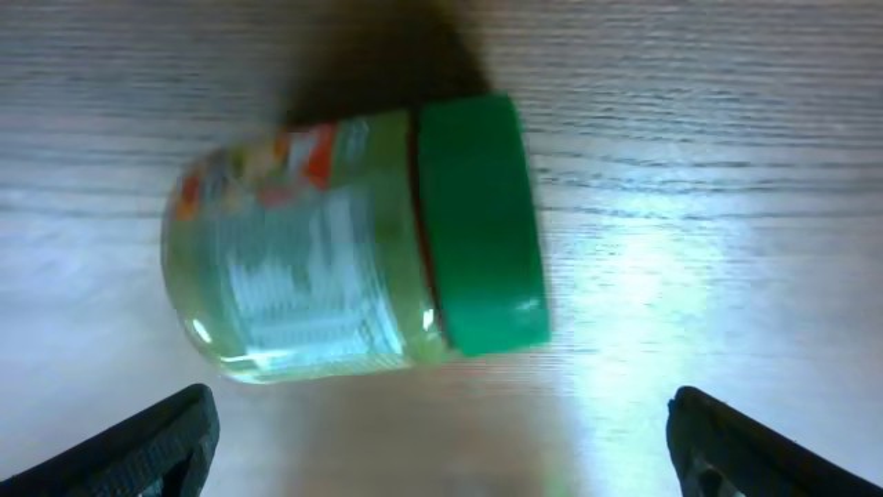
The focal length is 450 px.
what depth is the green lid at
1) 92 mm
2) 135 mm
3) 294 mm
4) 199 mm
1

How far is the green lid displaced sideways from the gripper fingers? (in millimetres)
Right by 8 mm

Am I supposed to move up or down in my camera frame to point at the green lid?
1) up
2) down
1

